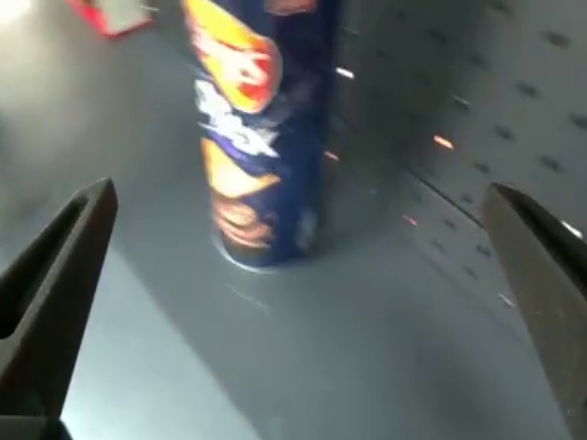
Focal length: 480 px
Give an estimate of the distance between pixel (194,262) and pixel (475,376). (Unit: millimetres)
188 mm.
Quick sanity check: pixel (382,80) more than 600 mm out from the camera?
No.
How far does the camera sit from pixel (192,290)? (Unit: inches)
12.3 in.
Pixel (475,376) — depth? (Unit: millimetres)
282 mm.
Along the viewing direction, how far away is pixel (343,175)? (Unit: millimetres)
357 mm.
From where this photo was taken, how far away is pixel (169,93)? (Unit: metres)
0.409 m.
